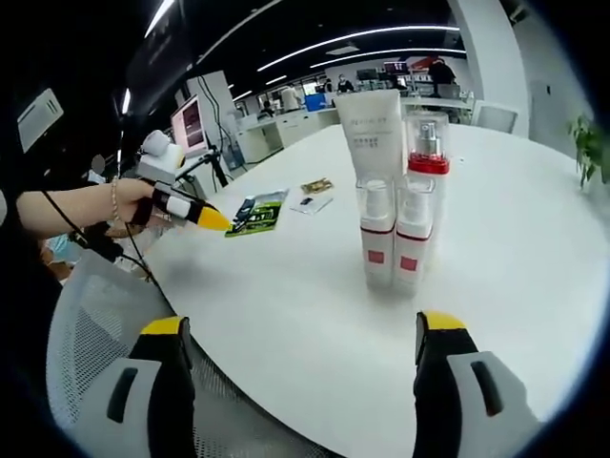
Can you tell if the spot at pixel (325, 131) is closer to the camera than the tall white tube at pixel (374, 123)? no
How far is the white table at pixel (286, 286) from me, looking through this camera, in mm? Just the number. 246
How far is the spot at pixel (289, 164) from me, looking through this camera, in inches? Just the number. 25.7
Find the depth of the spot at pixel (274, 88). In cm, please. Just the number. 457.4
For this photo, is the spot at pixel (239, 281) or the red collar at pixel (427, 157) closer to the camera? red collar at pixel (427, 157)
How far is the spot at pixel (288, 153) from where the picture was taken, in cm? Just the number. 79.1
